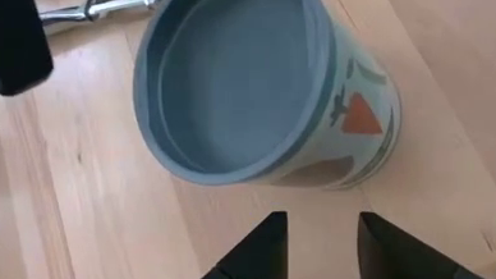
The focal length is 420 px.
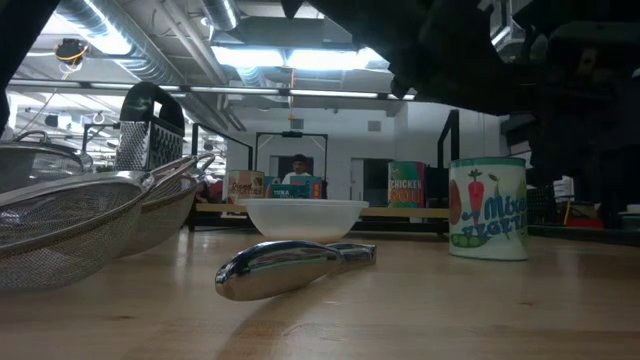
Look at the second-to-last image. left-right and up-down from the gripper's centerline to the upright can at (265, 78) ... left 17 millimeters; up 36 millimeters
